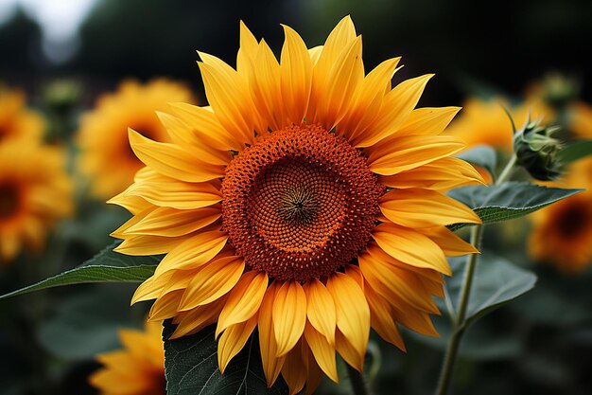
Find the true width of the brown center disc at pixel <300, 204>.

2.9 inches.

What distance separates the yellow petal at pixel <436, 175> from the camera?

17.8 inches.

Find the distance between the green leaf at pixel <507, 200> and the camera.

19.9 inches.

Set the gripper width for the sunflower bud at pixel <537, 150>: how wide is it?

1.0 inches.

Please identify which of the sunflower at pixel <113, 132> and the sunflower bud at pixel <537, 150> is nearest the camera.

The sunflower bud.

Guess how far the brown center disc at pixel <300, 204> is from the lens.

19.4 inches.

